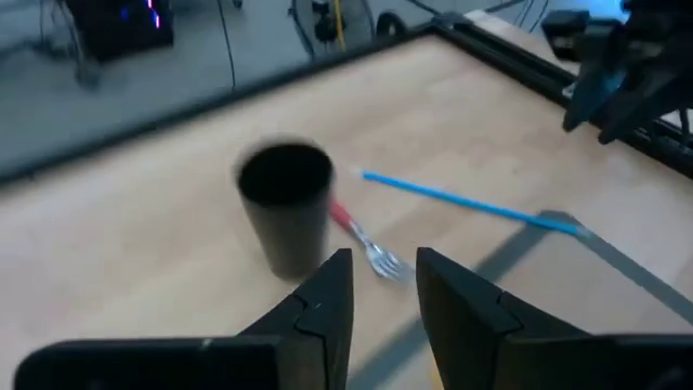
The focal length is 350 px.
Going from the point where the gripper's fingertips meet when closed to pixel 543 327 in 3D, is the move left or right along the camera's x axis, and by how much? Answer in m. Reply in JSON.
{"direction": "right", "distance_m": 0.023}

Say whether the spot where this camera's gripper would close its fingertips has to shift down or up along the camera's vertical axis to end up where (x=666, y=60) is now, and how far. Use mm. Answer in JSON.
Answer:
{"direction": "up", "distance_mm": 120}

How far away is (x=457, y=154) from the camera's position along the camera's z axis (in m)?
0.477

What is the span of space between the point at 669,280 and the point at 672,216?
9.9cm

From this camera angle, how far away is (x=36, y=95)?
6.192ft

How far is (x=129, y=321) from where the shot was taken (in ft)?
1.061

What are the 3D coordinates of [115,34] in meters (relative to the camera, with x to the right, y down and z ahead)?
(-1.342, -0.943, 1.988)

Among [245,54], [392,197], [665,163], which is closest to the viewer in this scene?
[392,197]

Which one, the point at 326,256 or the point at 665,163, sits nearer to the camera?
the point at 326,256

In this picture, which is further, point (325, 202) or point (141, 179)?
point (141, 179)

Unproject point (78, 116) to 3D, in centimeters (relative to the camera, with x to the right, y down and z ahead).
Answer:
(-140.3, -42.5, 179.6)

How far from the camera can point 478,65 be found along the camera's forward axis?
0.617 metres

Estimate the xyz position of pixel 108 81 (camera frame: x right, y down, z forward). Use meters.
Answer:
(-1.378, -0.669, 1.988)

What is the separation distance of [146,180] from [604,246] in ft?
1.788

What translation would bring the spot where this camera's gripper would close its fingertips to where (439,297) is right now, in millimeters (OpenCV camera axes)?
(12, 5, -25)

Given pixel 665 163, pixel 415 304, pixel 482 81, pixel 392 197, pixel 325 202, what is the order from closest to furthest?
pixel 325 202 < pixel 415 304 < pixel 392 197 < pixel 665 163 < pixel 482 81

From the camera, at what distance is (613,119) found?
0.870 ft

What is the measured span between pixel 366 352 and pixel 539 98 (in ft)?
1.603

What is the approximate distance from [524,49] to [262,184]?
22.56 inches

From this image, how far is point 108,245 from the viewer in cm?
37.2

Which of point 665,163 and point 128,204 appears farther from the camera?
point 665,163

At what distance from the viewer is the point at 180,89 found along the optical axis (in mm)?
1982

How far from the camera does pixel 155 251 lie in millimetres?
369

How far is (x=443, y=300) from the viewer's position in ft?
0.270

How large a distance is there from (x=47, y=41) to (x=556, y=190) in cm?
269.4

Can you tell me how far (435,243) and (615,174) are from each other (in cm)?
28.1

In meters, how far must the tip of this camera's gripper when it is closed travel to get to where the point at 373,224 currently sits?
0.292
